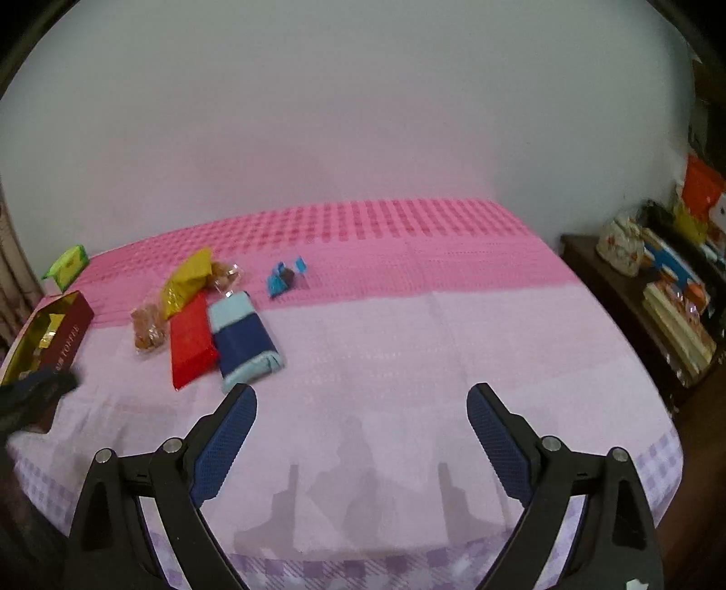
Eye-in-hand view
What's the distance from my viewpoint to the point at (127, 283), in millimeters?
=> Depth: 363 mm.
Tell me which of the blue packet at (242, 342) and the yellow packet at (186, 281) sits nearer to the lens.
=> The blue packet.
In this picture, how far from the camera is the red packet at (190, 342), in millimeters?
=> It's 234 mm away.
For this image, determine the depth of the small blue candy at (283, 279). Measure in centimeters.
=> Approximately 31.1 cm.
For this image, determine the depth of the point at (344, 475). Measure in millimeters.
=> It's 167 mm away.
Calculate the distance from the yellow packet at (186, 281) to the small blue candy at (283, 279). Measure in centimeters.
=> My estimate is 12.7 cm.
